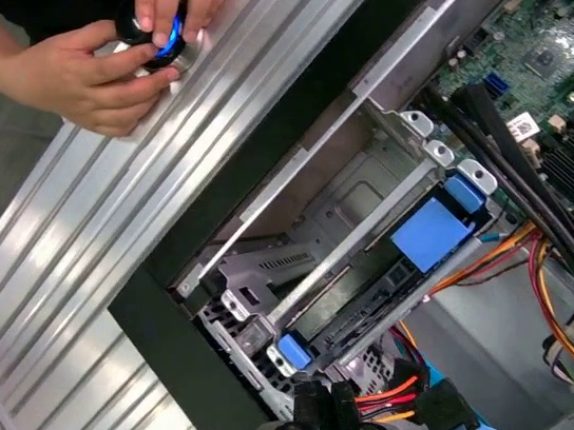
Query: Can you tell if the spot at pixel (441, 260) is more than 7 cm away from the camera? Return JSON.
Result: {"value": true}
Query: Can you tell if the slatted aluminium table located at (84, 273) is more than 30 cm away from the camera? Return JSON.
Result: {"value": true}
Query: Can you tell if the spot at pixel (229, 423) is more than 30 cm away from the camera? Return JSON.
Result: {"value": false}
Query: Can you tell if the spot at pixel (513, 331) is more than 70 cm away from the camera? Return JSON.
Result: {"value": false}
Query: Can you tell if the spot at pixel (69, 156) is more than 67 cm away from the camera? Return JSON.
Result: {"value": false}
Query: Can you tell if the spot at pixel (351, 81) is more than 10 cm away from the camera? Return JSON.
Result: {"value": true}
